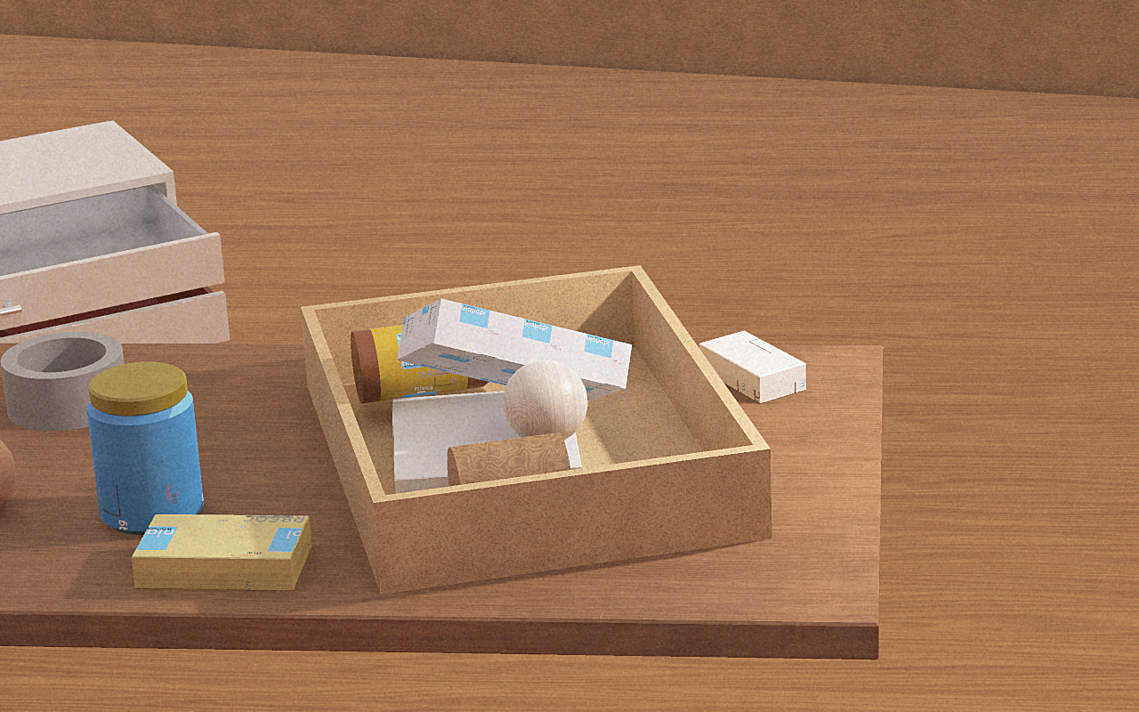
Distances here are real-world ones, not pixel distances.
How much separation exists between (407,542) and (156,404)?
0.234 metres

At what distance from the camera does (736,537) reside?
2094 millimetres

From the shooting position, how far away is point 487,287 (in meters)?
2.401

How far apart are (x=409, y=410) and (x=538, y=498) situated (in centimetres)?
27.8

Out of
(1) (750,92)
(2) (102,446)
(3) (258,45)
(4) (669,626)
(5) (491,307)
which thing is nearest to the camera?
(4) (669,626)

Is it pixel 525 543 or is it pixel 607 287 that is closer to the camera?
pixel 525 543

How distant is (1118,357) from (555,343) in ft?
7.787

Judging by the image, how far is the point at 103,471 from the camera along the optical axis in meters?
2.138

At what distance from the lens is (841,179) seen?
17.187ft

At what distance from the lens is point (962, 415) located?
166.49 inches

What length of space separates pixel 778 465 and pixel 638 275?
0.888 ft

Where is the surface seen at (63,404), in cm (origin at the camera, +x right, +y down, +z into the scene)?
(-42.6, 4.1, 233.4)

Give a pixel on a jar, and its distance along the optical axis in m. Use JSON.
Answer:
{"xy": [143, 445], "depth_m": 2.117}

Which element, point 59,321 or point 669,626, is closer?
point 669,626

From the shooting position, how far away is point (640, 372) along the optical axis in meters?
2.396

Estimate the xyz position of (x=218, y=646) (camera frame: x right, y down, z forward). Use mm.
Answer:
(-258, 213, 2037)

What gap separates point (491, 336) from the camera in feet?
7.160

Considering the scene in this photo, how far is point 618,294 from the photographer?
2.427 m

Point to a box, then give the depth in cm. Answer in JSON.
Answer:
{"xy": [507, 346], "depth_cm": 218.6}
